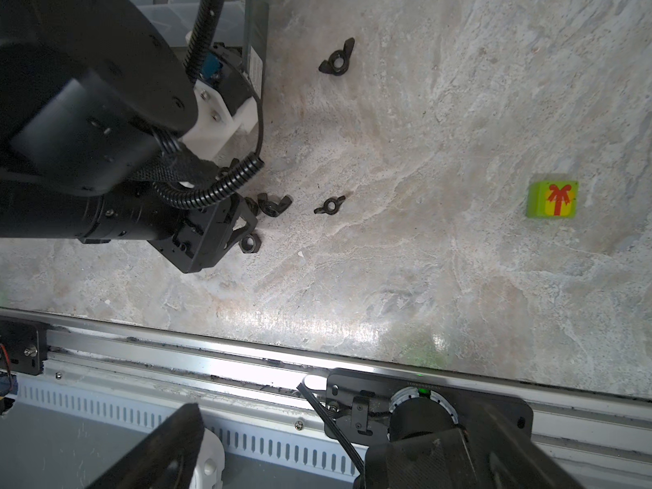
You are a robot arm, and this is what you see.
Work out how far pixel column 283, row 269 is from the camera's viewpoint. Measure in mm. 313 mm
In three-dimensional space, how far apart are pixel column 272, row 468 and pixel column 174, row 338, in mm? 191 mm
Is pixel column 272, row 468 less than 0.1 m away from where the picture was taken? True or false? False
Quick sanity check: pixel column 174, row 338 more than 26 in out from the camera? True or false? False
